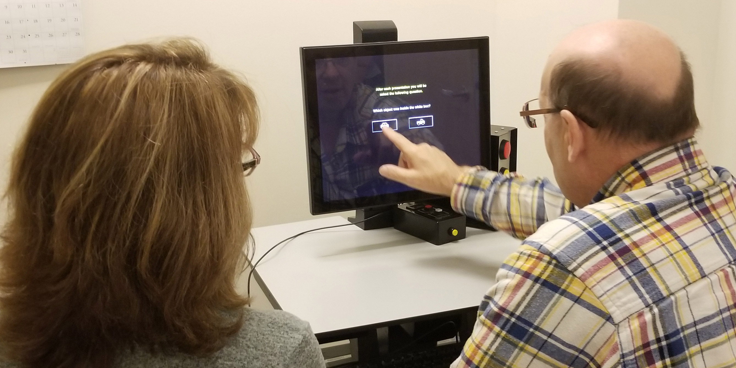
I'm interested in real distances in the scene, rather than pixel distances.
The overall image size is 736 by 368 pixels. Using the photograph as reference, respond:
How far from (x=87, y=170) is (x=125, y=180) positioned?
0.04 metres

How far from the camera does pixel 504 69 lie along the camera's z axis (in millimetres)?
2783

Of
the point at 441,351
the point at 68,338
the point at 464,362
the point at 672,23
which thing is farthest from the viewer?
the point at 672,23

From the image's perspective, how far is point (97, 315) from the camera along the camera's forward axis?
768mm

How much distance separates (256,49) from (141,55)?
173 cm

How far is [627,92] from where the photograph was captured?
1047mm

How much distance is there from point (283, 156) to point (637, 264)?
6.18 feet

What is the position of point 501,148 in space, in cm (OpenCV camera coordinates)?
(38, -10, 186)

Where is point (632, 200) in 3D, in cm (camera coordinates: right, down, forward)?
(41, 3, 101)

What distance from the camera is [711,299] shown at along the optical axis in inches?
37.0

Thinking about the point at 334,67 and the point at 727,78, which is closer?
the point at 334,67

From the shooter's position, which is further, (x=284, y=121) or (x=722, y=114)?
(x=284, y=121)

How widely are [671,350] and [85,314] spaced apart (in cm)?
79

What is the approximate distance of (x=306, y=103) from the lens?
5.12 ft

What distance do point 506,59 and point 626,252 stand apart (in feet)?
6.37

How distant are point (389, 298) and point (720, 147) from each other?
1.39 metres

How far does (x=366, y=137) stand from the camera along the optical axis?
5.40 ft

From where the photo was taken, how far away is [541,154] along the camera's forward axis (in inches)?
101

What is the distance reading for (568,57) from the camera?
1.11 metres

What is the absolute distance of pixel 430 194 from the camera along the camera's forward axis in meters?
1.78

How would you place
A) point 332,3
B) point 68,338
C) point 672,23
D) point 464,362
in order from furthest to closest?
point 332,3, point 672,23, point 464,362, point 68,338

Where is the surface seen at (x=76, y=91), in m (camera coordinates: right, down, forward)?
(-0.35, -0.11, 0.77)

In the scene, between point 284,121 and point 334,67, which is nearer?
point 334,67
